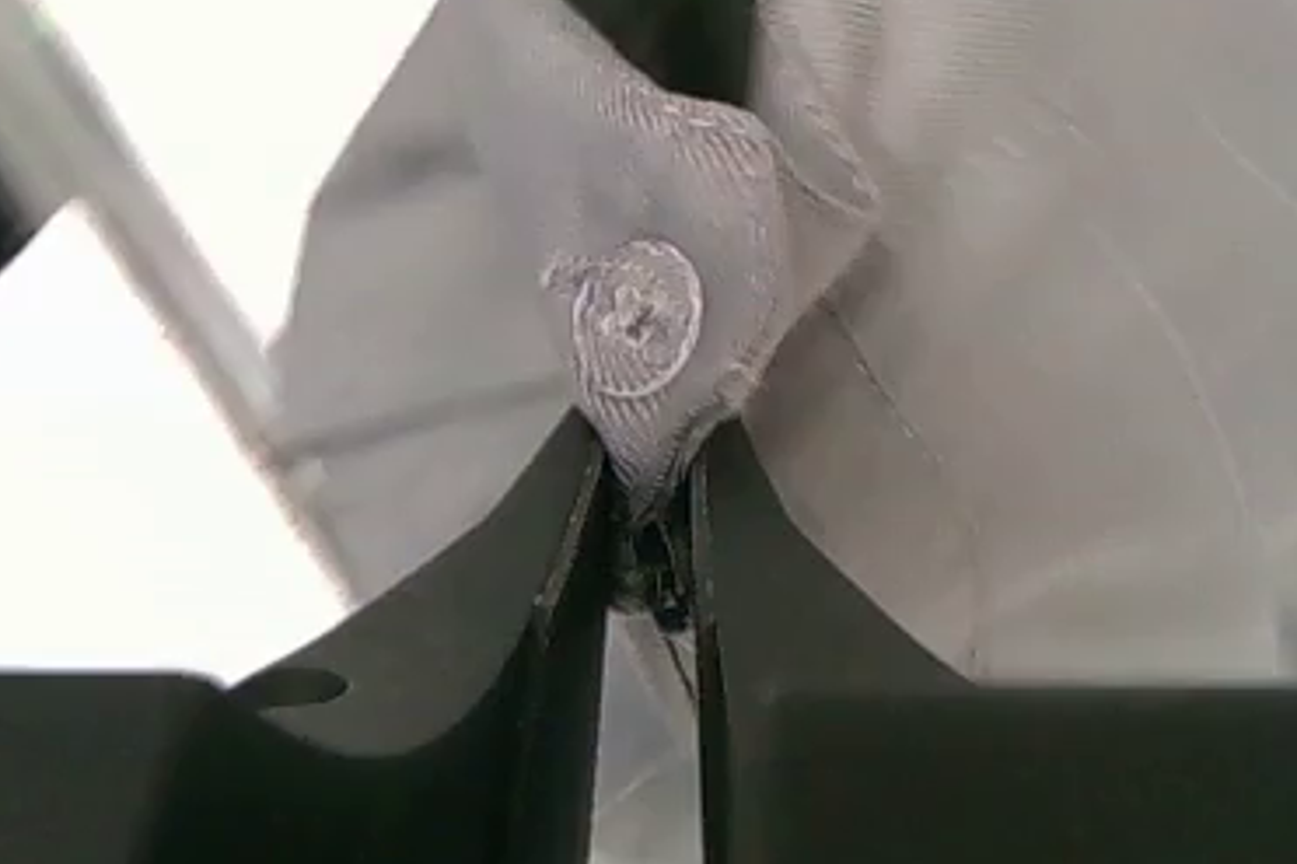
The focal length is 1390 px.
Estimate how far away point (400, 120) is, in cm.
42.0
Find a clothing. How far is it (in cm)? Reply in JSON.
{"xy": [1239, 218], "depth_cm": 32.6}
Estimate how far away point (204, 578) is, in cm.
46.3
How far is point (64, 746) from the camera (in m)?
0.034
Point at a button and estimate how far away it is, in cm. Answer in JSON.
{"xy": [638, 299], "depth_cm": 13.1}
